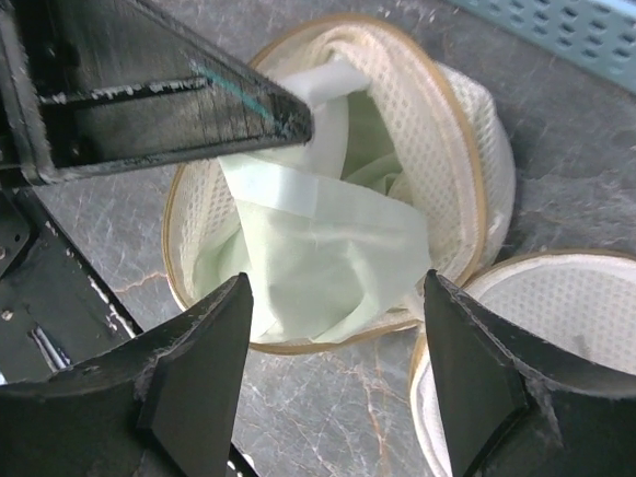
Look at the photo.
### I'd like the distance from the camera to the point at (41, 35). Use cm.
~14.3cm

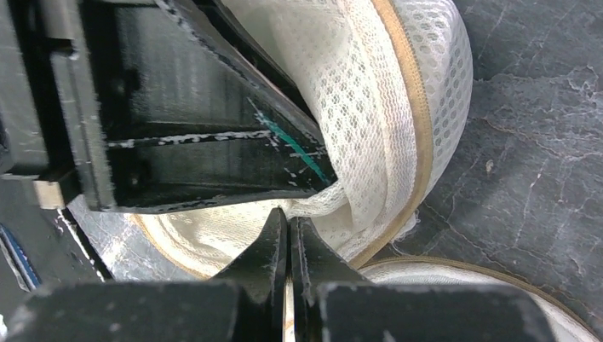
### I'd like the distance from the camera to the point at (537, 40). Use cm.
~16.9cm

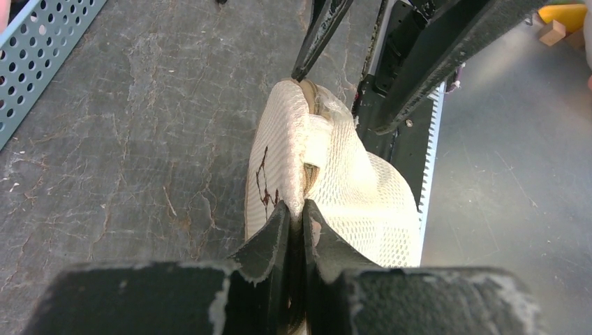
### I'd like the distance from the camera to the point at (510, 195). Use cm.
~44.5cm

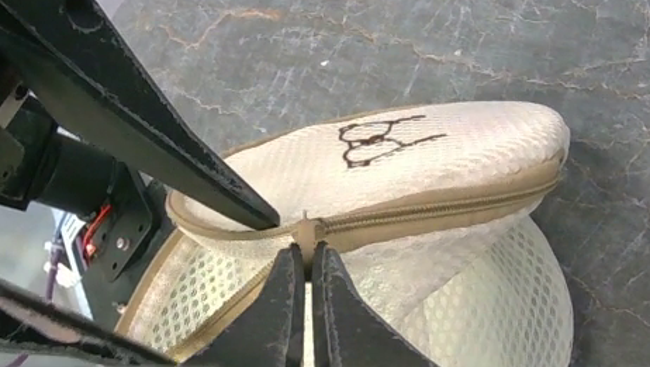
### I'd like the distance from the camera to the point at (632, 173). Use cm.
~25.8cm

